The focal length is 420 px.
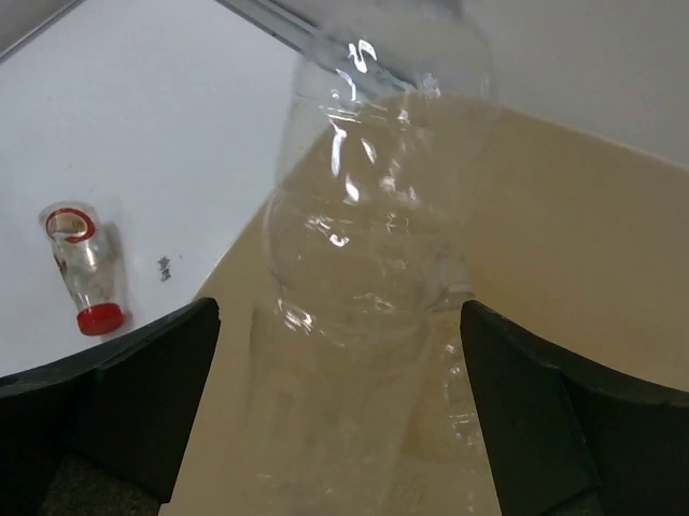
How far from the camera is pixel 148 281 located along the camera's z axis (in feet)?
1.529

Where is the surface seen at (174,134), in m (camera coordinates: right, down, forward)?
(-0.234, -0.157, 0.548)

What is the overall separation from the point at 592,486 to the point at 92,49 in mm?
830

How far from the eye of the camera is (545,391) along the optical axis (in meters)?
0.083

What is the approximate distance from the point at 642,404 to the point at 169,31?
760 millimetres

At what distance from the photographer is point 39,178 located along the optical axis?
0.566 metres

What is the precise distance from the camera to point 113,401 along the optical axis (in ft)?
0.284

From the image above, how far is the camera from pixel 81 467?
0.252 feet

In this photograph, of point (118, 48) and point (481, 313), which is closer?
point (481, 313)

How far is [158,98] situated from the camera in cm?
58.3

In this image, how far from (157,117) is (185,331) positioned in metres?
0.538

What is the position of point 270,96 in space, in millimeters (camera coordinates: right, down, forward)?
(-107, -205, 543)

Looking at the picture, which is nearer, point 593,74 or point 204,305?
point 204,305

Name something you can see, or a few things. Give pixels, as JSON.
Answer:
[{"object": "clear crinkled bottle", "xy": [366, 235]}]

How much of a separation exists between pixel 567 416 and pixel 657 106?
1.055 feet

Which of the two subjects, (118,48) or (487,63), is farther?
(118,48)

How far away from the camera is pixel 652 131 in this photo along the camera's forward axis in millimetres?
320

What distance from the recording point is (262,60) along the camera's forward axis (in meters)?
0.574
